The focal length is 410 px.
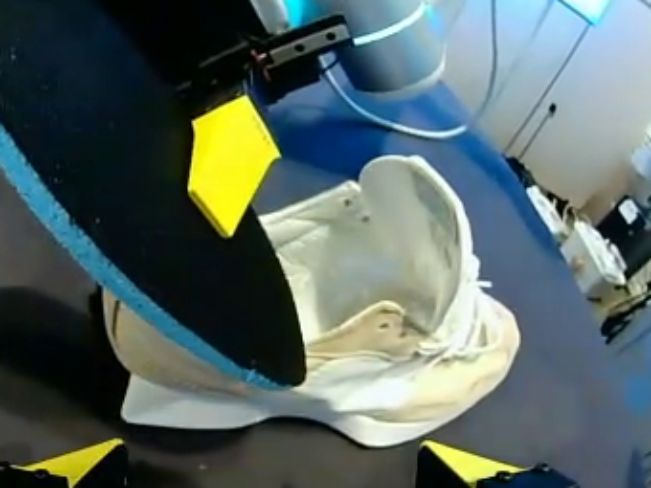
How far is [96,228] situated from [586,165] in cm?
306.2

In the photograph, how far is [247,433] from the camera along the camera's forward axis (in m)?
0.217

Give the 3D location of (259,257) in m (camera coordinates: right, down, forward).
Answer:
(-0.021, 0.004, 0.131)

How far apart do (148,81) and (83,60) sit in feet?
0.106

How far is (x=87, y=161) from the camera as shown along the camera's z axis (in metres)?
0.061

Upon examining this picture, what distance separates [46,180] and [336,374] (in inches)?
5.99

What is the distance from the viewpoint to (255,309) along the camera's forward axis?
0.366 feet

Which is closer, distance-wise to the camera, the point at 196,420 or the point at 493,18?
the point at 196,420

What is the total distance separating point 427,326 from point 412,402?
69 millimetres

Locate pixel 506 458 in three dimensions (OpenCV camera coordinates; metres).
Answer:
(0.150, 0.163, 0.267)

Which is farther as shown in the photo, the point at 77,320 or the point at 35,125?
the point at 77,320

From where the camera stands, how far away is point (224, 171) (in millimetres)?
115

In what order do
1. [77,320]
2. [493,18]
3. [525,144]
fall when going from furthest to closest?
[525,144]
[493,18]
[77,320]

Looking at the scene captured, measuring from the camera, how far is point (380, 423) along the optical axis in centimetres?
22.8

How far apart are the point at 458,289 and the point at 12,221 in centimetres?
31.5

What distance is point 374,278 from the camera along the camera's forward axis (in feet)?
0.698

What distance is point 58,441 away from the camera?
0.168 meters

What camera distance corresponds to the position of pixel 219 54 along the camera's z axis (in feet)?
0.534

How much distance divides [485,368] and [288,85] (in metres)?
0.205

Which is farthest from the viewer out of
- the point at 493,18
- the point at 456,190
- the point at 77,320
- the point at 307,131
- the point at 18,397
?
the point at 493,18

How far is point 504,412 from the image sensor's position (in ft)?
0.978

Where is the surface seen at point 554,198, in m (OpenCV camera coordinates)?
(1.662, -0.374, 2.596)

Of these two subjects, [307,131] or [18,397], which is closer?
[18,397]
